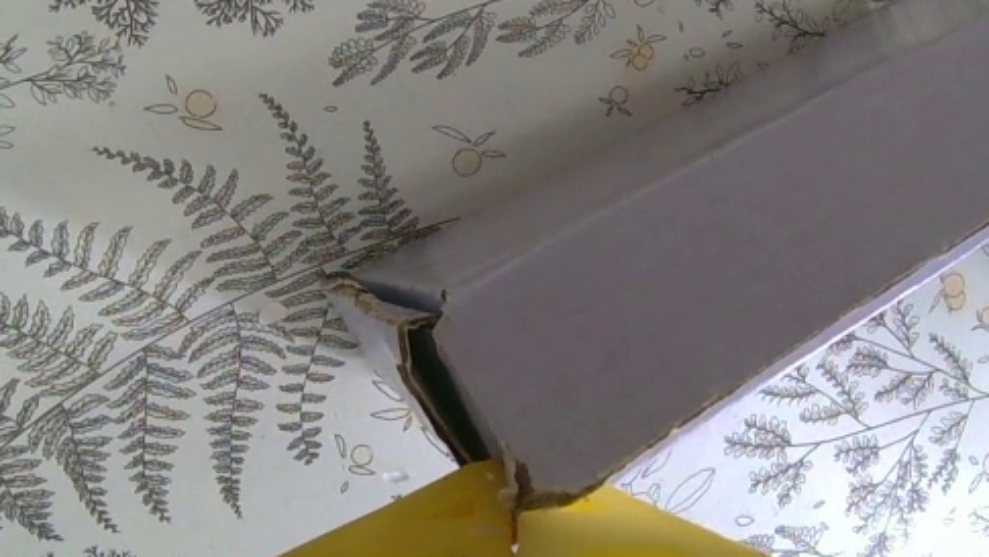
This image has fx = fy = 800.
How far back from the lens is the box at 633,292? 9.6 cm
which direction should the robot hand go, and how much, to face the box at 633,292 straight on 1.4 cm right, 2.1 cm up
